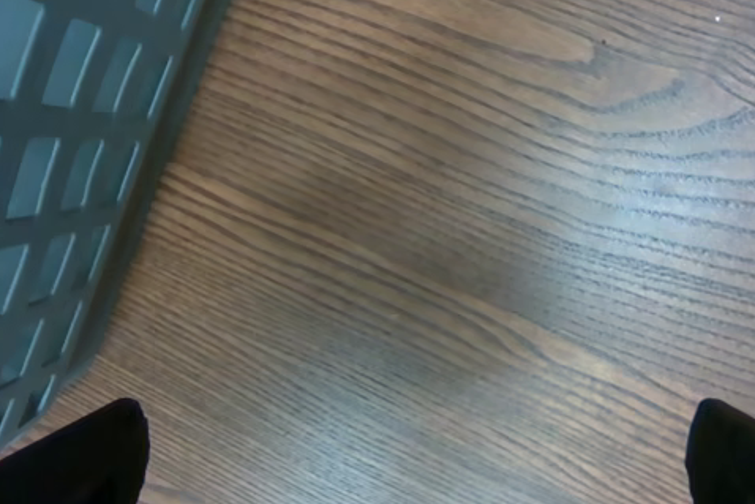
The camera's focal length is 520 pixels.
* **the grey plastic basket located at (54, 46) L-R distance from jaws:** 9.9 cm left
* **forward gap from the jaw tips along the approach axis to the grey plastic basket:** 8.2 cm
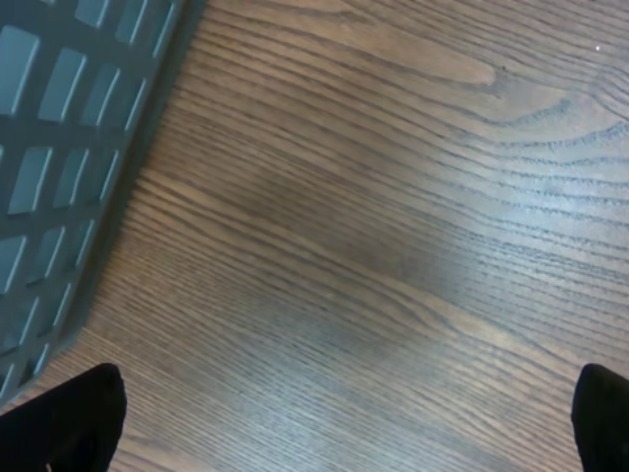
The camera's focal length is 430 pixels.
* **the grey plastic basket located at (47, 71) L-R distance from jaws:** 9.8 cm left
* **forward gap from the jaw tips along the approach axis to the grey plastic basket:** 8.0 cm
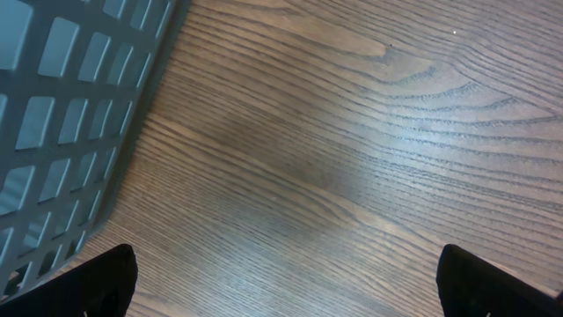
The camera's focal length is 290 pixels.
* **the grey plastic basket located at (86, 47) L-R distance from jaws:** 9.8 cm left
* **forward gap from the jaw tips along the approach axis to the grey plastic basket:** 8.2 cm
